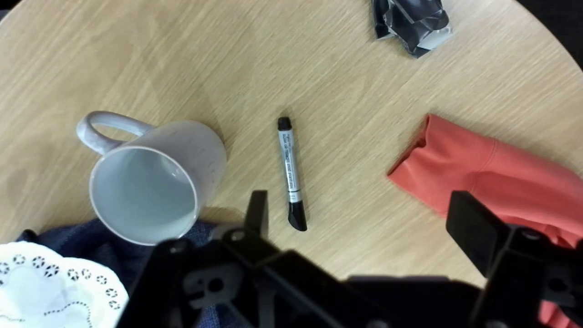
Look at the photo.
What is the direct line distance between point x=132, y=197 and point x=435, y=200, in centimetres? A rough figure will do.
Roughly 32 centimetres in a straight line.
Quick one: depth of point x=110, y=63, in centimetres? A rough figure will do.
Maybe 36 centimetres.
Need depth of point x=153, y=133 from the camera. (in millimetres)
I'd estimate 296 millimetres.
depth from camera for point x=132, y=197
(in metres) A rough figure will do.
Approximately 0.31 metres.
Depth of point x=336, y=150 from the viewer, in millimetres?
Approximately 384 millimetres.
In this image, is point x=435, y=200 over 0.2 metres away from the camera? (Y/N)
Y
